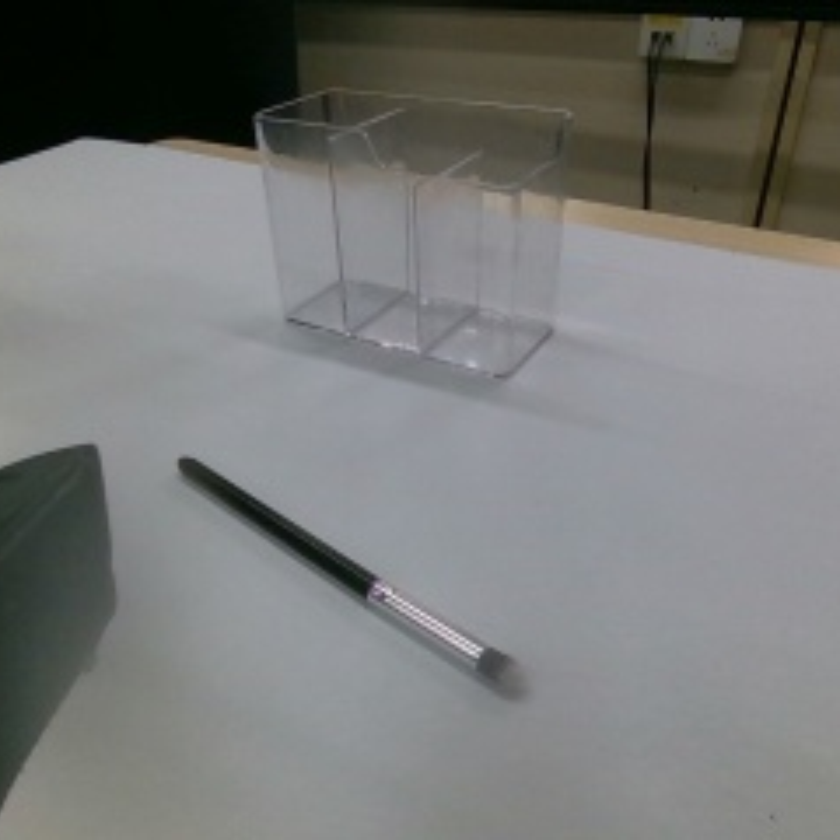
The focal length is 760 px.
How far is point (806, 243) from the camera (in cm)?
49.5
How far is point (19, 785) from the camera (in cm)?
18.5
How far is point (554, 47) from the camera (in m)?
1.447
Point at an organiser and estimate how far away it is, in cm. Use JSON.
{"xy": [421, 229], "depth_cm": 31.1}
